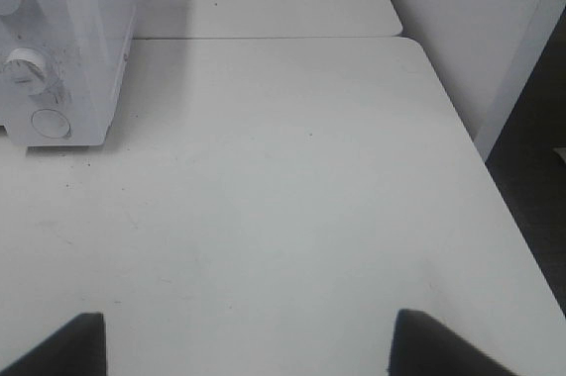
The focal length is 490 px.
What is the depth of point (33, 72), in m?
0.43
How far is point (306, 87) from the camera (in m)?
0.62
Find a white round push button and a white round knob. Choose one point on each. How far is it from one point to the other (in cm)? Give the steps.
White round push button: pixel (52, 121), depth ≈ 49.0 cm
White round knob: pixel (26, 67), depth ≈ 42.7 cm
Difference across the image ≈ 3.3 cm
Depth difference = 49.0 - 42.7 = 6.3 cm
Distance = √(difference across the image² + depth difference²) = √(3.3² + 6.3²) = 7.1 cm
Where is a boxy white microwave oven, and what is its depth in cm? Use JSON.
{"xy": [61, 59], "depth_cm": 44.1}
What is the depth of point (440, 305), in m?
0.41
